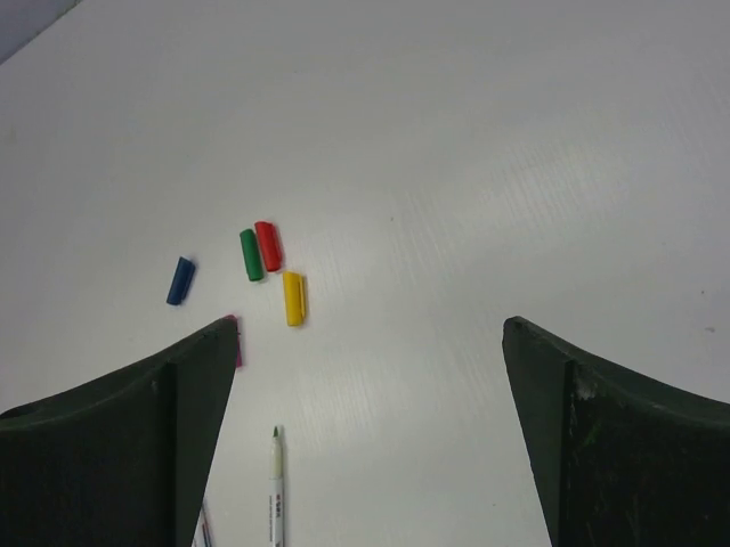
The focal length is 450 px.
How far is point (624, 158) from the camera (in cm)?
26.5
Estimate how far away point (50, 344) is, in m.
0.46
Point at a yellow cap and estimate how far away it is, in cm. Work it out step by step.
Position in the image: (294, 299)
Opposite edges: (293, 271), (296, 325)
Size in the image = √((296 - 293)² + (325 - 271)²) = 54 px
Actual size ≈ 4.1 cm
Distance = focal length · actual size / size in the image = 450 · 4.1 / 54 = 34.2 cm
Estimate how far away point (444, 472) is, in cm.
28.2
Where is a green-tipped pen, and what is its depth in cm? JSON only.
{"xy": [275, 491], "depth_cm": 32.1}
